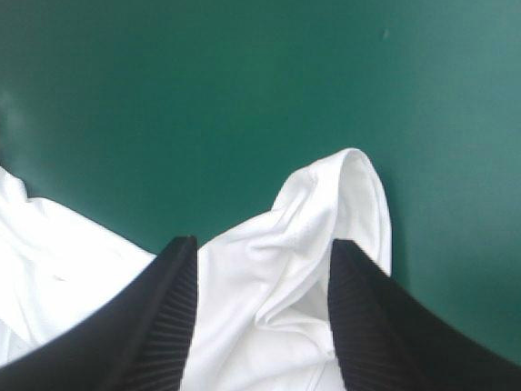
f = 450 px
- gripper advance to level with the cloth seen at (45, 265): 24cm
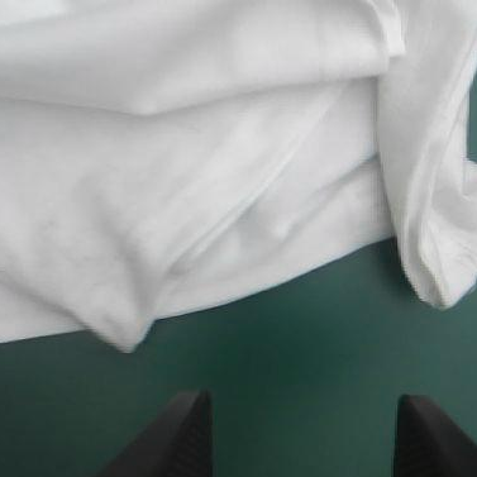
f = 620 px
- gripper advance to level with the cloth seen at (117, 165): 11cm
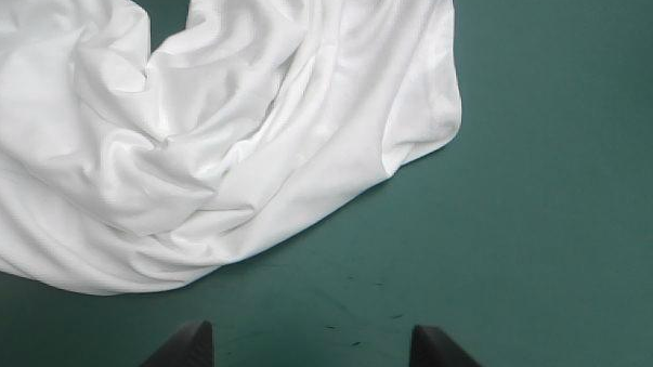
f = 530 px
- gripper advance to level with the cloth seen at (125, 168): 22cm
